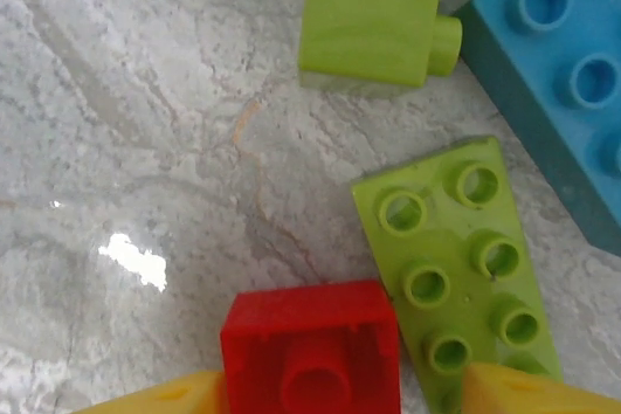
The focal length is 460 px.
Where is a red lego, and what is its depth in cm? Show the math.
Pixel: (312, 377)
Opposite edges: (227, 389), (399, 368)
Apparent span = √((399 - 227)² + (389 - 368)²) = 173 px
Physical span ≈ 3.2 cm
Distance = focal length × physical span / apparent span = 460 × 3.2 / 173 = 8.5 cm
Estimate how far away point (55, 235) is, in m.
0.10
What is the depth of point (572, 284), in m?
0.11
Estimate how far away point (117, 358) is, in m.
0.10
